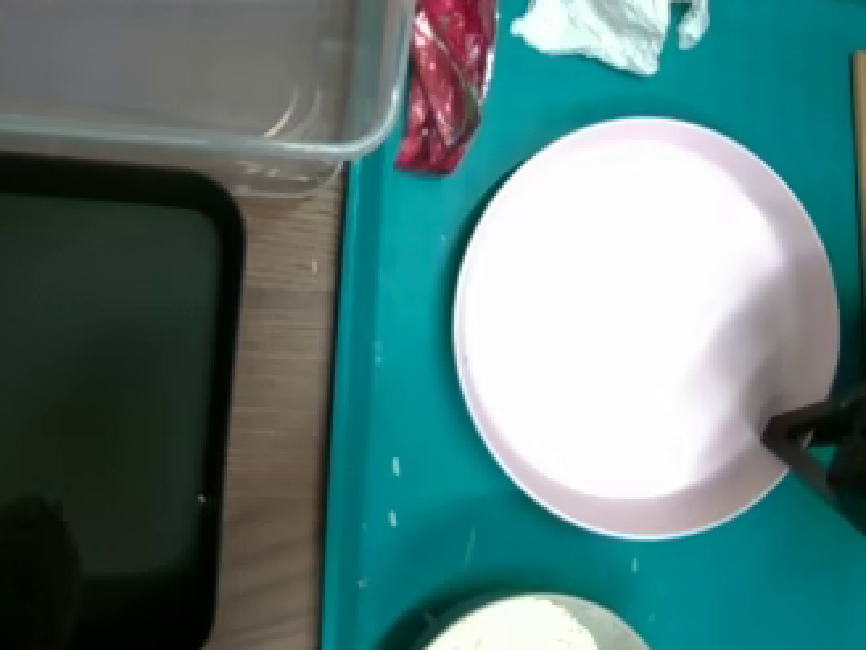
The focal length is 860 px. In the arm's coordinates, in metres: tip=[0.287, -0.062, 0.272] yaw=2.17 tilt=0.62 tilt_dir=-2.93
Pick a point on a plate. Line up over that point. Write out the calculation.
Plate: at (648, 297)
Going straight down, the gripper lands at: (312, 388)
Gap right in the picture ≈ 0.155 m
Gap up in the picture ≈ 0.042 m
Picture right, in the arm's axes = (cos(yaw), sin(yaw)) = (cos(2.17), sin(2.17)) = (-0.564, 0.826)
Picture up, in the arm's axes = (-sin(yaw), cos(yaw)) = (-0.826, -0.564)
Move = gap right × picture right + gap up × picture up = 0.155 × (-0.564, 0.826) + 0.042 × (-0.826, -0.564) = (-0.122, 0.104) m
New position = tip + move = (0.287, -0.062) + (-0.122, 0.104) = (0.165, 0.042) m
Distance to move = √((-0.122)² + 0.104²) = 0.160 m
Lined up before the move (within 0.02 m)? 0.160 ≥ 0.02, so no
